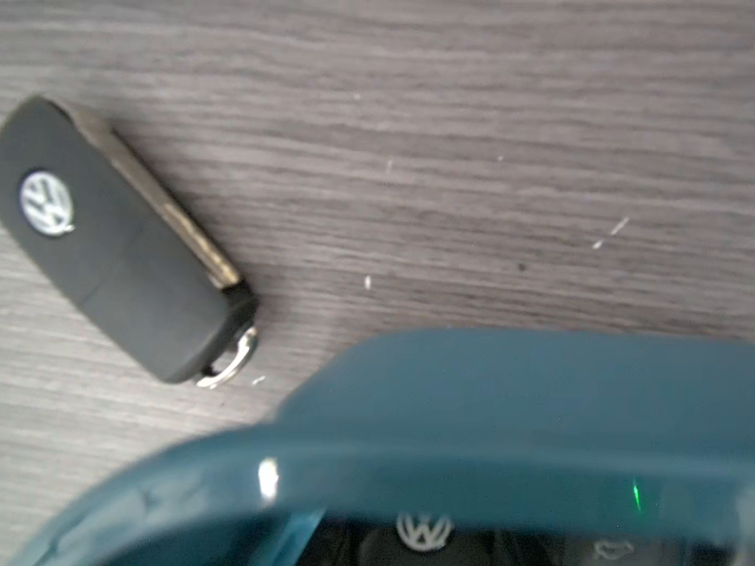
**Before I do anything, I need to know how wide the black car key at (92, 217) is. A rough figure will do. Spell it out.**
Three centimetres

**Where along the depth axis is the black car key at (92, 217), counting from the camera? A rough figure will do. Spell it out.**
Eight centimetres

